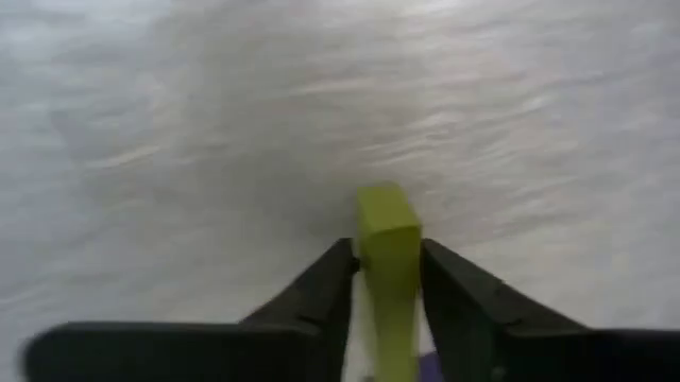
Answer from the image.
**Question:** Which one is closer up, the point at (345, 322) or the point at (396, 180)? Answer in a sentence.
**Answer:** From the camera's viewpoint, the closer of the point at (345, 322) and the point at (396, 180) is the point at (345, 322).

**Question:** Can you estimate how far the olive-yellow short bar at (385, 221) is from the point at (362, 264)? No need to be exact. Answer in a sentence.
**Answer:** The point at (362, 264) and the olive-yellow short bar at (385, 221) sit about 0.02 meters from each other.

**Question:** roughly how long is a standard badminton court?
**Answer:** About 13.4 metres

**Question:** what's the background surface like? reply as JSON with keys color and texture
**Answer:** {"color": "whitish grey", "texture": "slightly wrinkled"}

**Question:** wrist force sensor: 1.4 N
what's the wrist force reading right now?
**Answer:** 1.4 N

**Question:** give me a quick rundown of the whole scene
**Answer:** A black two-finger gripper at the bottom of the frame has a yellow-green block between its fingertips. Behind it is a pale, wrinkled surface, and a bit of something purple shows near the bottom edge. The image is fairly blurry.

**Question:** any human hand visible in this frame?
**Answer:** No, there's no human hand in view.

